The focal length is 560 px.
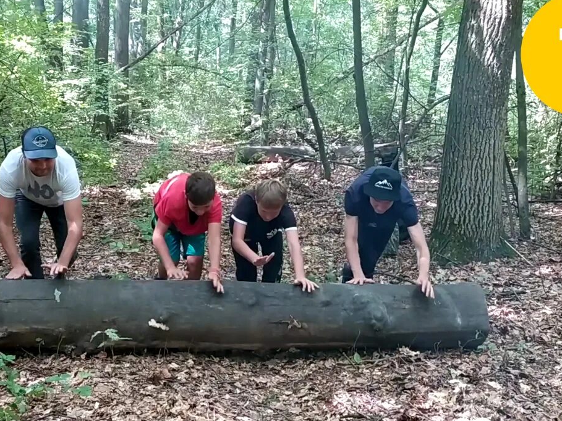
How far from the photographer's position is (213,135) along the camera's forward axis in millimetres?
14978

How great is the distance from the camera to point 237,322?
4055mm

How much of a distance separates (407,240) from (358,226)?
116 inches

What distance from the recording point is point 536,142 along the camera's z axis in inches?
408

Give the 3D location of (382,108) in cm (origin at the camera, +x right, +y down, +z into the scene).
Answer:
(229, -231, 1294)

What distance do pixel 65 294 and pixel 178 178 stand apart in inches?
48.6

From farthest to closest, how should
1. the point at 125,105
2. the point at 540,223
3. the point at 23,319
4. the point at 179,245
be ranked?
the point at 125,105
the point at 540,223
the point at 179,245
the point at 23,319

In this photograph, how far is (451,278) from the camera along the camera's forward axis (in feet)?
20.4

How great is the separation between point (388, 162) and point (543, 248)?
224 centimetres

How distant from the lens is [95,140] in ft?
34.7

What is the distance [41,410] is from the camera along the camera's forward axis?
3.15 metres

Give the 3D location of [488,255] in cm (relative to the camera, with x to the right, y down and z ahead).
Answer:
(242, 53, 676)

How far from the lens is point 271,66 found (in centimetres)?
1401

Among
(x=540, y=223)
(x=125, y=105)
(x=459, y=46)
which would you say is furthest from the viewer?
(x=125, y=105)

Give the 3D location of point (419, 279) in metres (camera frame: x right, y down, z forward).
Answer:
(1.05, 0.53, 4.37)

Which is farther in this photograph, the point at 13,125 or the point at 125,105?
the point at 125,105

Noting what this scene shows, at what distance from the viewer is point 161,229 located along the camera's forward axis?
4.26 meters

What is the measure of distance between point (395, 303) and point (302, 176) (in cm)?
736

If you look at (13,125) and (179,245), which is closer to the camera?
(179,245)

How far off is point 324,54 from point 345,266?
13174 millimetres

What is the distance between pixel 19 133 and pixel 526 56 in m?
5.85

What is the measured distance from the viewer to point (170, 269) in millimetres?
4172
